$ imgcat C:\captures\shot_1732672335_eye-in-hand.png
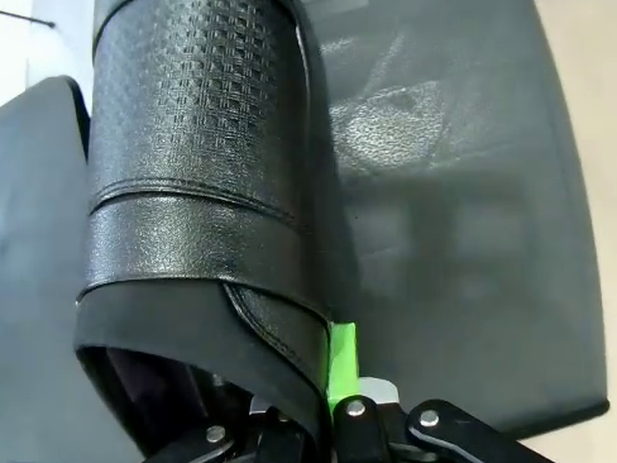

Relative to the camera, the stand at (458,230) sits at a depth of 0.193 metres.
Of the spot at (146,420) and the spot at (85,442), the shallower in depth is the spot at (146,420).
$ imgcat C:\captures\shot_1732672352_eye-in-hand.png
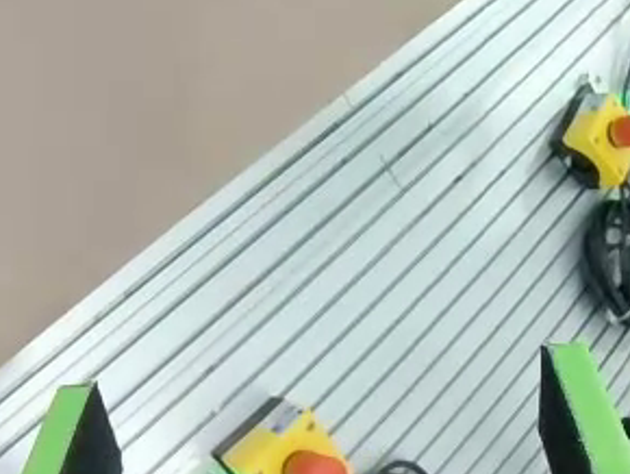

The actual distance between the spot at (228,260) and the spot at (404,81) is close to 0.245 metres.
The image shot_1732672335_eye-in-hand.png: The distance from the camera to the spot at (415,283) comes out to 0.200 metres.
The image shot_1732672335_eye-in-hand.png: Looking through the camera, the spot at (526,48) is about 0.175 metres away.
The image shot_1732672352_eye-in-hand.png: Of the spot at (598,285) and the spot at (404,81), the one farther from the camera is the spot at (598,285).
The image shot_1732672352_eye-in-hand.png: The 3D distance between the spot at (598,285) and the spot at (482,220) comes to 0.175 metres.
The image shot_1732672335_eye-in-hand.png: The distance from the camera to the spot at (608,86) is 0.256 metres.
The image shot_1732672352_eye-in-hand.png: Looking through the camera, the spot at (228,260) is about 0.635 metres away.
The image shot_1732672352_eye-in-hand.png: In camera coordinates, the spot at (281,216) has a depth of 0.661 metres.
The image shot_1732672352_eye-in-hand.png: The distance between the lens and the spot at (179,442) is 0.610 metres.
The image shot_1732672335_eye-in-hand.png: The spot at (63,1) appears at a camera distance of 1.596 metres.
